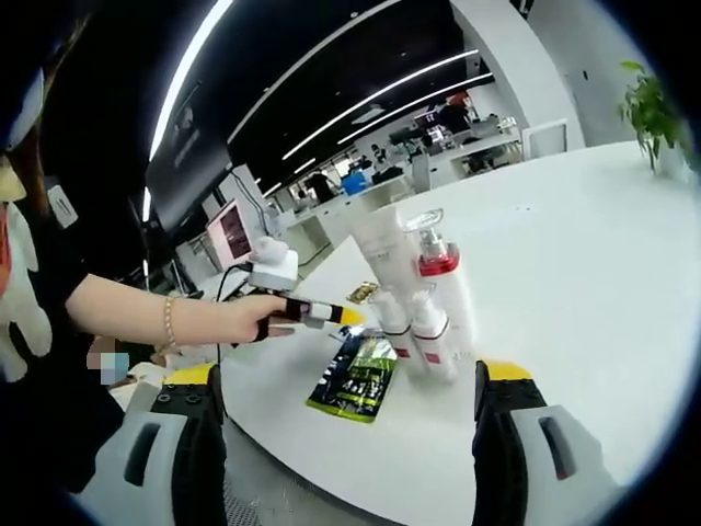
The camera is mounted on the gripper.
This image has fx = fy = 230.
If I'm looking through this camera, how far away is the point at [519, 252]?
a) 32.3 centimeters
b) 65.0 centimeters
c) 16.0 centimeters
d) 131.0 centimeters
a
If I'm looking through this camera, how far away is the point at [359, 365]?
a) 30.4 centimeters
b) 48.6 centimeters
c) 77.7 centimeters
a
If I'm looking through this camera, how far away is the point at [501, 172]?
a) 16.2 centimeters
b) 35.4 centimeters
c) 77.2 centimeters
c
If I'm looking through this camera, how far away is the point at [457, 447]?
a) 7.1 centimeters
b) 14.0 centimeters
b
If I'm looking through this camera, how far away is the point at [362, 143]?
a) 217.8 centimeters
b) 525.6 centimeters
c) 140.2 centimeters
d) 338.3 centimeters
b
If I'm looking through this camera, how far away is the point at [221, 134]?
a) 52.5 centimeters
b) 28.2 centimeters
a
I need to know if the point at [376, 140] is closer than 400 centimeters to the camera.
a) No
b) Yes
a
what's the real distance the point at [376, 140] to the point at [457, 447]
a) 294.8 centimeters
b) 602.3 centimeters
b
